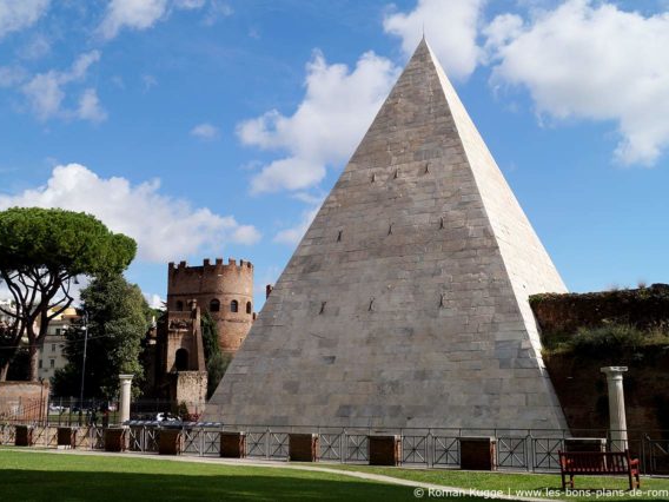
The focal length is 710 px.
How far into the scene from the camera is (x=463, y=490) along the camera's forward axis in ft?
34.6

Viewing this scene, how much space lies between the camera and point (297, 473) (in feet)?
42.3

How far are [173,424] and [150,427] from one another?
0.77 meters

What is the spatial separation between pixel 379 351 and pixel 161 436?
592cm

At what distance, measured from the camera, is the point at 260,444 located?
1783 centimetres

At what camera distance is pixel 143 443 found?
18.9 m

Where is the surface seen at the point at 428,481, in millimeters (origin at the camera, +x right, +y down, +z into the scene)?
(1595, 3923, 12097)

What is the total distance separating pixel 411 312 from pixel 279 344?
3.86 m

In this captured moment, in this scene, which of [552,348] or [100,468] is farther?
[552,348]

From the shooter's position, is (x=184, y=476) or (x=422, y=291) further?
(x=422, y=291)

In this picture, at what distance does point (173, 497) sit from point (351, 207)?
13365 mm

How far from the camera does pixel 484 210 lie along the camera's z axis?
18.6 m

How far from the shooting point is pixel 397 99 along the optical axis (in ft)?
72.9

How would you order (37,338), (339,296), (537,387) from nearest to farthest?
(537,387) → (339,296) → (37,338)

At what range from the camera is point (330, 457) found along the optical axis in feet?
54.9

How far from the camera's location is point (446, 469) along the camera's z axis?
14406mm

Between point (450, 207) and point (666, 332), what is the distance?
6.12 meters

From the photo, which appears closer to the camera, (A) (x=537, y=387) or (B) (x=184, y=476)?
(B) (x=184, y=476)

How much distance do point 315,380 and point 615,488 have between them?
8.89m

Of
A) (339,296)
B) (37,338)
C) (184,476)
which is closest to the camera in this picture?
(184,476)

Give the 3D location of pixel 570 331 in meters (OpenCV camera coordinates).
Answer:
(5.92, 2.02, 17.82)

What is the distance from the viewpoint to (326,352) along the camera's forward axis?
61.5 feet

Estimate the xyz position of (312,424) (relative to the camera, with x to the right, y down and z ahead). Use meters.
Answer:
(-0.55, 4.35, 17.75)
